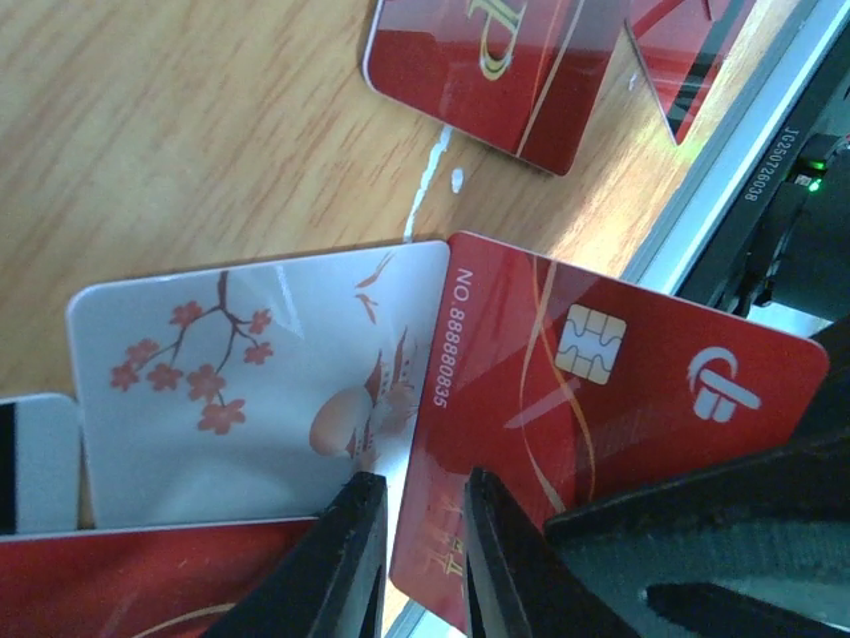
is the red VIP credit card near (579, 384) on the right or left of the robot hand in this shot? Right.
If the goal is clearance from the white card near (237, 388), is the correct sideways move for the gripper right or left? Right.
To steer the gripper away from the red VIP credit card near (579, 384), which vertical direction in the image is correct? Down.
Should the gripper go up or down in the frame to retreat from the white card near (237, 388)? Down.
